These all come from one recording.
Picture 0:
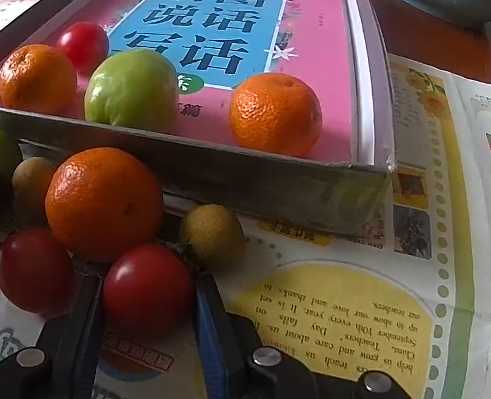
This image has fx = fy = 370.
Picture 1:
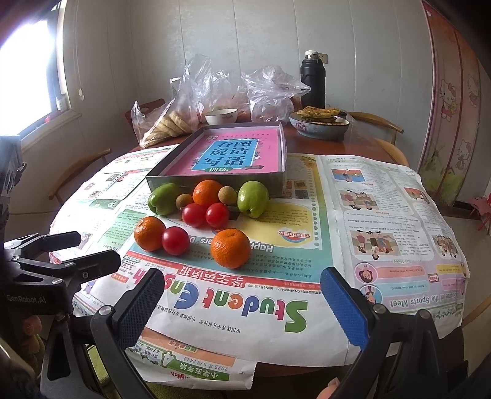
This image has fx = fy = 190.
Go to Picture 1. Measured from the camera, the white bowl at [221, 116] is 54.4 centimeters away.
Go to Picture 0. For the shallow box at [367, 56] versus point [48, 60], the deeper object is the shallow box at [367, 56].
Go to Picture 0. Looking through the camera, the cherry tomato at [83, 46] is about 18.3 centimeters away.
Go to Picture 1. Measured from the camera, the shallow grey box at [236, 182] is 25.6 centimeters away.
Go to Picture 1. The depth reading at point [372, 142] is 46.2 centimeters.
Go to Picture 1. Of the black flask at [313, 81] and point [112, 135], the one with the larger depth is point [112, 135].
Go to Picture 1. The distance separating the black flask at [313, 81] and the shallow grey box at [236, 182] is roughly 61.0 centimeters.
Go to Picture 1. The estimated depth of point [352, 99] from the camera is 96.1 centimeters.
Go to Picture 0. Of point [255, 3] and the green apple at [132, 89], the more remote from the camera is point [255, 3].
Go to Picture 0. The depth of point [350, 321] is 13.1 centimeters.
